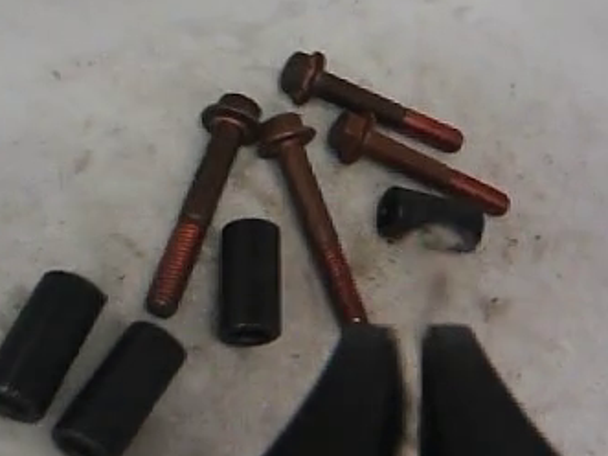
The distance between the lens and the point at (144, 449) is 25.0 cm.
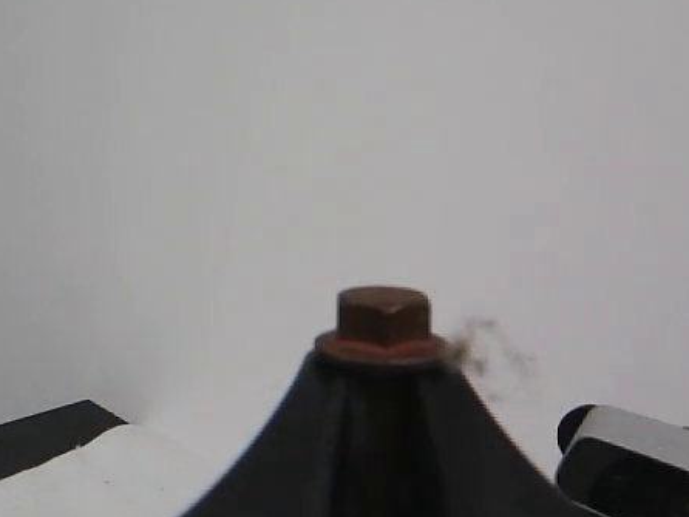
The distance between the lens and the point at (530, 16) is 64.7 cm.
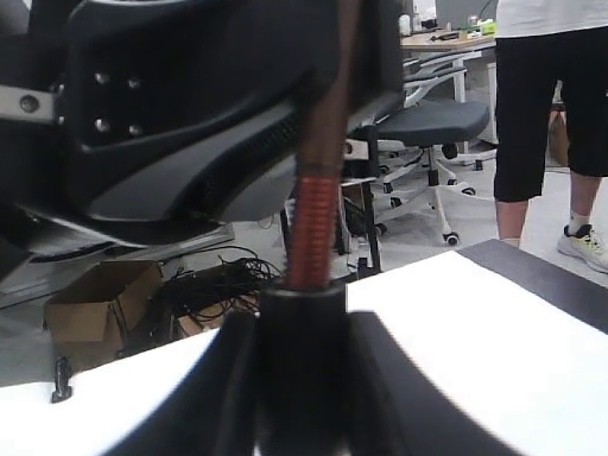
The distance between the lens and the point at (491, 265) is 75.2 cm.
